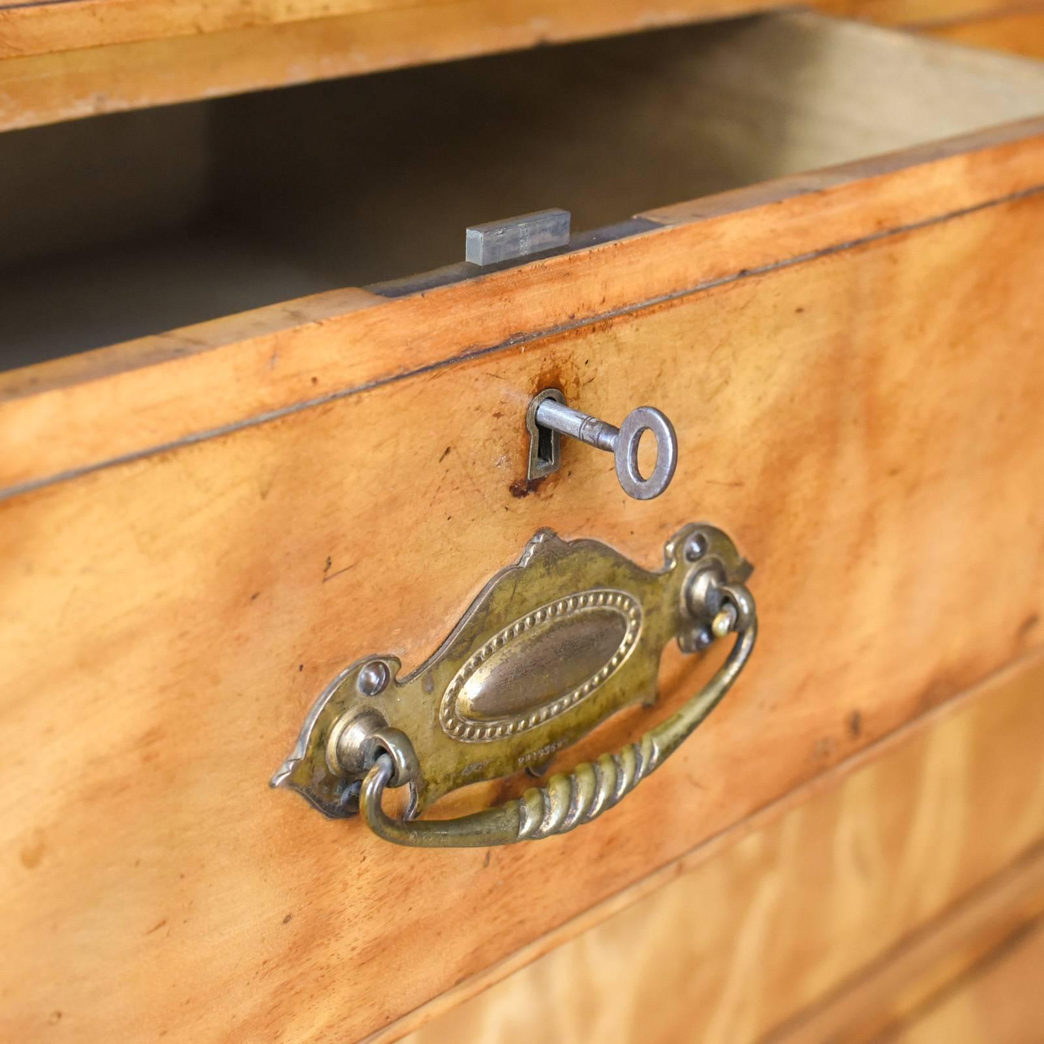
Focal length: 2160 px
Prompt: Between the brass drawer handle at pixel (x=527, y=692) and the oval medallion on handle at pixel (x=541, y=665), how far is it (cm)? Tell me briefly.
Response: Straight line: 0.6 cm.

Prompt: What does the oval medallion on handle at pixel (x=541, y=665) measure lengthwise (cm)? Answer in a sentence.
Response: I'd put the oval medallion on handle at pixel (x=541, y=665) at 4.7 cm.

